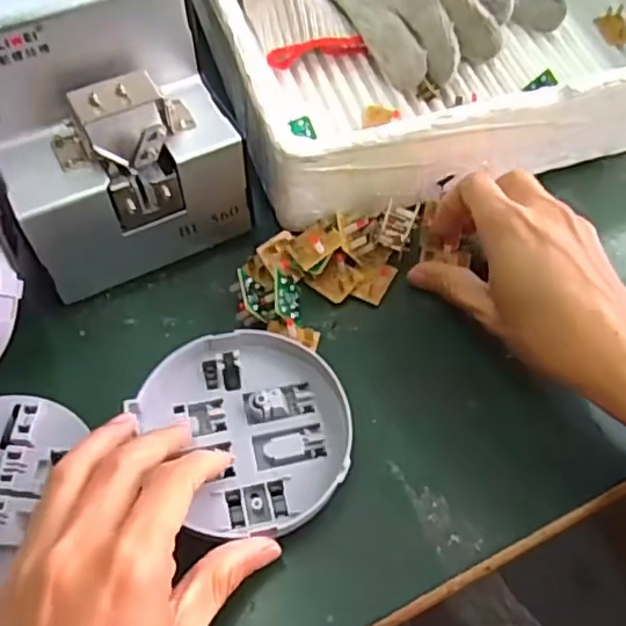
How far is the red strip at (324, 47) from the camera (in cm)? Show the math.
Edges: (267, 60), (363, 40)
True size ~ 6.9 cm
Size in pixels = sqrt((363 - 267)**2 + (60 - 40)**2) = 98 px
Focal length ~ 640 px
Distance = focal length * true size / size in pixels = 640 * 6.9 / 98 = 45.1 cm
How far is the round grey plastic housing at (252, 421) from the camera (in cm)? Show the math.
Edges: (125, 411), (351, 412)
True size ~ 11.1 cm
Size in pixels = sqrt((351 - 125)**2 + (412 - 411)**2) = 226 px
Distance = focal length * true size / size in pixels = 640 * 11.1 / 226 = 31.4 cm
